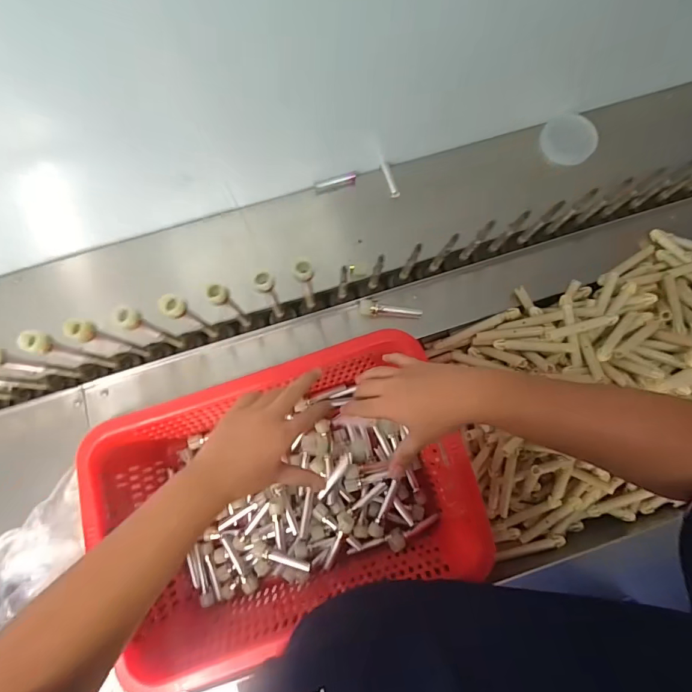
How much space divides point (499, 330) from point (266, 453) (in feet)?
1.352

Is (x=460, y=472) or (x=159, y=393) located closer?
(x=460, y=472)

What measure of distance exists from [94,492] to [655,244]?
923mm

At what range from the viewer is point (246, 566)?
69.4cm

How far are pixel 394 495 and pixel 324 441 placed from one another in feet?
0.481

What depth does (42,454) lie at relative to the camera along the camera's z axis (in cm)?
78.4

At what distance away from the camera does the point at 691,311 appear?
1.998 ft

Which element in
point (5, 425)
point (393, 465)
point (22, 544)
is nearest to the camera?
point (393, 465)

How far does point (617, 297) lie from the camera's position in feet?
2.018

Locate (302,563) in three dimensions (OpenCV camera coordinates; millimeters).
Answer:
(-68, 336, 655)

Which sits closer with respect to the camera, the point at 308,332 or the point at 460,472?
the point at 460,472

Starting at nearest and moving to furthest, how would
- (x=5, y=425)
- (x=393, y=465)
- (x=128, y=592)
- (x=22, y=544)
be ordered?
(x=128, y=592)
(x=393, y=465)
(x=22, y=544)
(x=5, y=425)

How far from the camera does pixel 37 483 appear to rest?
77.7cm

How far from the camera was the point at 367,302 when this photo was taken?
0.644 meters

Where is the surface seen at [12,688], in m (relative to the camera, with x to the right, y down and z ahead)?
(-0.231, 0.238, 0.298)

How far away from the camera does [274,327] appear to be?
677 mm

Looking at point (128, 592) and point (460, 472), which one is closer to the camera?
point (128, 592)

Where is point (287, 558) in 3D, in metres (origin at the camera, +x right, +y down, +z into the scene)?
(-0.091, 0.333, 0.665)

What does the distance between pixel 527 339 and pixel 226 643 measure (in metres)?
0.597

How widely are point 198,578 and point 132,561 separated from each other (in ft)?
1.413

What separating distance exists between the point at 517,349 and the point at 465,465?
0.195 meters

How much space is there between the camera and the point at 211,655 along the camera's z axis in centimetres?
55.7

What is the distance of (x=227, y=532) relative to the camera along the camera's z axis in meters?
0.702
